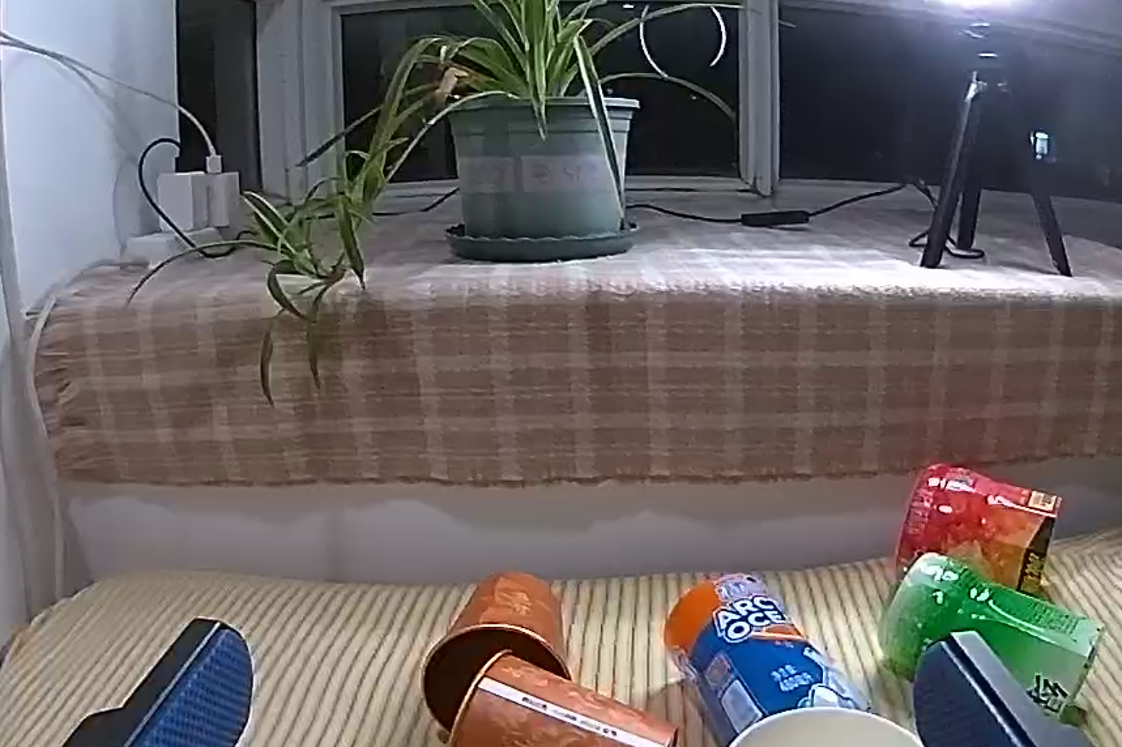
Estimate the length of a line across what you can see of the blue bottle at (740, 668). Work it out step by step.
True size ≈ 5.7 cm
Endpoints: (696, 691), (805, 637)
Size in the image = sqrt((805 - 696)^2 + (691 - 637)^2) = 122 px
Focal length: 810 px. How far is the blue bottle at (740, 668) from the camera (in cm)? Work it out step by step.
Depth = focal length * true size / size in the image = 810 * 5.7 / 122 = 37.8 cm
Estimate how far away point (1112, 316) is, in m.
0.493
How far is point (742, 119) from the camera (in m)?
1.186
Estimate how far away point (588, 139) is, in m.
0.562
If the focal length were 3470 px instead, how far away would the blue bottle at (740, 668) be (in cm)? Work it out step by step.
Depth = focal length * true size / size in the image = 3470 * 5.7 / 122 = 162.1 cm
